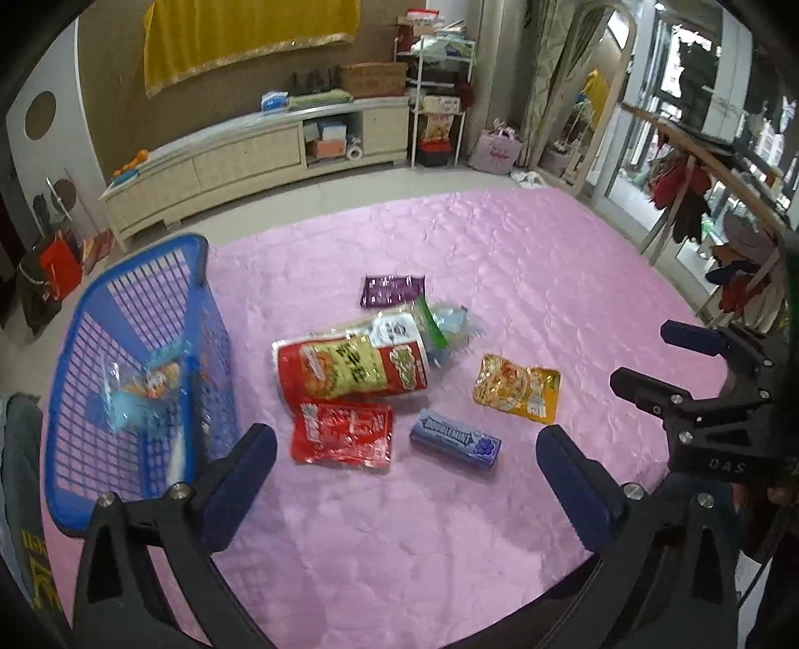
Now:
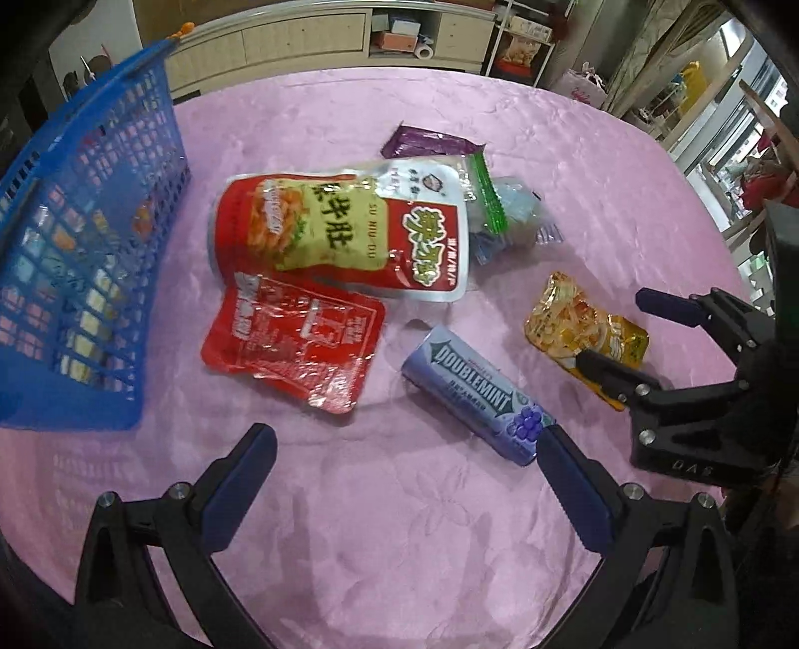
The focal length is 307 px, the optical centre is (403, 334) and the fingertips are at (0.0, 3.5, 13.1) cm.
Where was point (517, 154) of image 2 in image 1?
[448, 273]
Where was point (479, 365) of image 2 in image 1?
[449, 423]
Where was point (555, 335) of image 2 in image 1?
[493, 394]
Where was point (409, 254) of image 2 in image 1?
[398, 376]
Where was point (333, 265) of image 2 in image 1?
[358, 391]
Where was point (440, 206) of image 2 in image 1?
[407, 343]
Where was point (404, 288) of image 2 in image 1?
[399, 394]
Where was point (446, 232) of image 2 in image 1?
[414, 358]
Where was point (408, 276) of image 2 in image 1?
[400, 387]
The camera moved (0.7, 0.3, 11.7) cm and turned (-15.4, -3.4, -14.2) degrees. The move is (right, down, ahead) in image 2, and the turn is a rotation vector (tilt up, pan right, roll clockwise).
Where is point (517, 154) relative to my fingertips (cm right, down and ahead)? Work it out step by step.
Match in image 1: (448, 273)
Lens distortion: too large to triangulate
Estimated depth ≈ 21.0 cm
Right of the camera ≈ 9.4 cm
Down from the camera ≈ -15.0 cm
Offset = (right, down, depth) − fingertips = (9.4, -15.0, 21.0) − (0.0, 3.5, 13.1) = (9.4, -18.5, 7.9) cm
Would closing now pinch that exact spot? no
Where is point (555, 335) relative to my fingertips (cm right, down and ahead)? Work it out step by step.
Match in image 1: (493, 394)
Lens distortion: too large to triangulate
Estimated depth ≈ 14.6 cm
Right of the camera ≈ 7.9 cm
Down from the camera ≈ 0.1 cm
Offset = (right, down, depth) − fingertips = (7.9, 0.1, 14.6) − (0.0, 3.5, 13.1) = (7.9, -3.4, 1.5) cm
Would closing now pinch that exact spot? no
